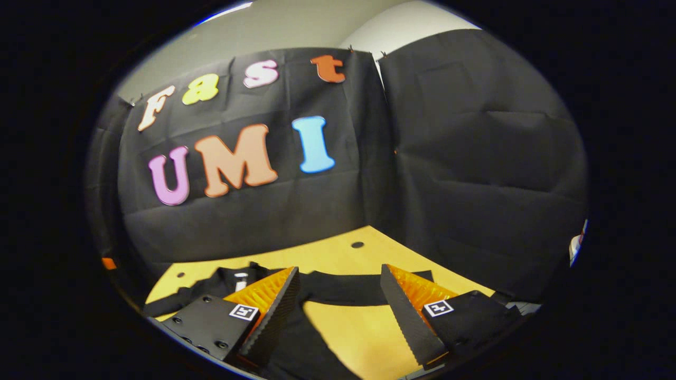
<question>farther from camera: the spot at pixel <349, 170> or the spot at pixel <332, 251>?</question>
<answer>the spot at pixel <349, 170></answer>
<question>What is the distance between the camera and the spot at pixel <289, 249> in cm?</question>
<answer>72.2cm</answer>
<question>Please tell me the depth of the spot at pixel <418, 109> as seen from the camera. (in cm)</question>
<answer>70.2cm</answer>
